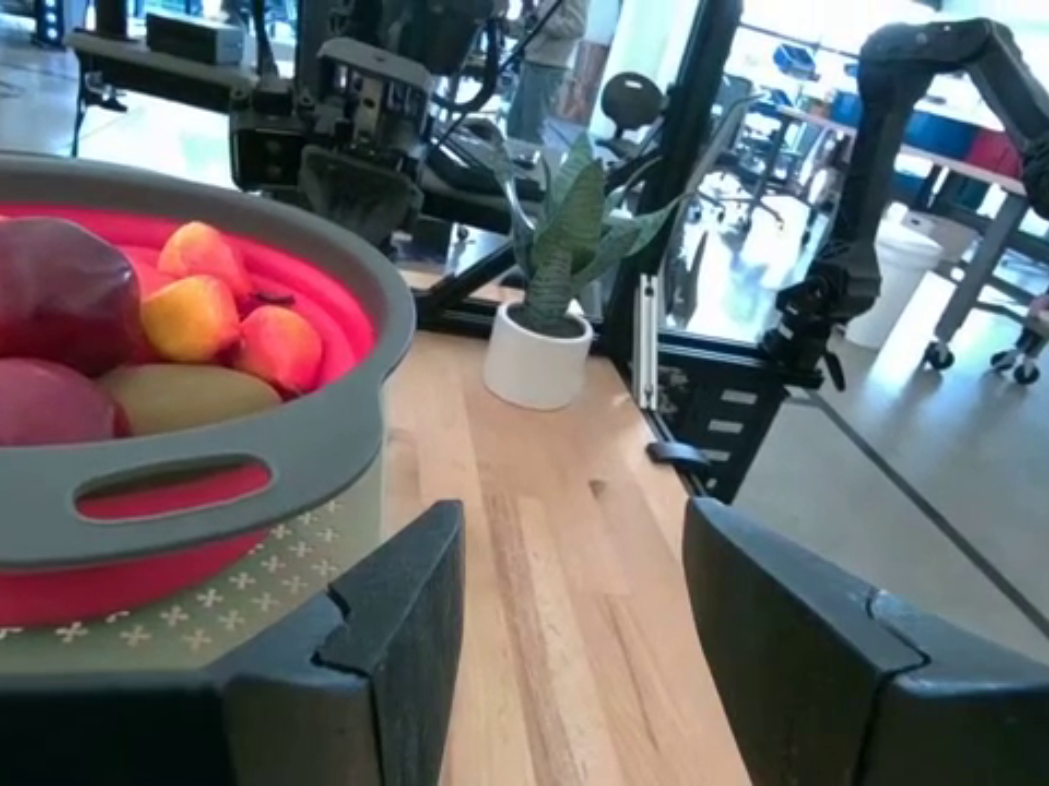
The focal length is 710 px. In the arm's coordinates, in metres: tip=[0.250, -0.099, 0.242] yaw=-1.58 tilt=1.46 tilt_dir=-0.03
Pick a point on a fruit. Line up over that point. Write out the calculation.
Fruit: at (36, 282)
Where the gripper would land: below the image
Error right in the image ≈ -0.131 m
Error up in the image ≈ 0.085 m
Image right, in the arm's axes = (cos(yaw), sin(yaw)) = (cos(-1.58), sin(-1.58)) = (-0.009, -1.000)
Image up, in the arm's axes = (-sin(yaw), cos(yaw)) = (1.000, -0.009)
Move = error right · image right + error up · image up = -0.131 · (-0.009, -1.000) + 0.085 · (1.000, -0.009) = (0.086, 0.130) m
Target = tip + move = (0.250, -0.099) + (0.086, 0.130) = (0.336, 0.031) m
Length of the move = √(0.086² + 0.130²) = 0.156 m
Already lined up (within 0.02 m)? 0.156 ≥ 0.02, so no
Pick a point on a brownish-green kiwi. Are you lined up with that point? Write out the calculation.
Brownish-green kiwi: at (178, 396)
Where the gripper would land: below the image
Error right in the image ≈ -0.097 m
Error up in the image ≈ 0.094 m
Image right, in the arm's axes = (cos(yaw), sin(yaw)) = (cos(-1.58), sin(-1.58)) = (-0.009, -1.000)
Image up, in the arm's axes = (-sin(yaw), cos(yaw)) = (1.000, -0.009)
Move = error right · image right + error up · image up = -0.097 · (-0.009, -1.000) + 0.094 · (1.000, -0.009) = (0.095, 0.096) m
Target = tip + move = (0.250, -0.099) + (0.095, 0.096) = (0.345, -0.003) m
Length of the move = √(0.095² + 0.096²) = 0.135 m
Lined up (within 0.02 m)? 0.135 ≥ 0.02, so no
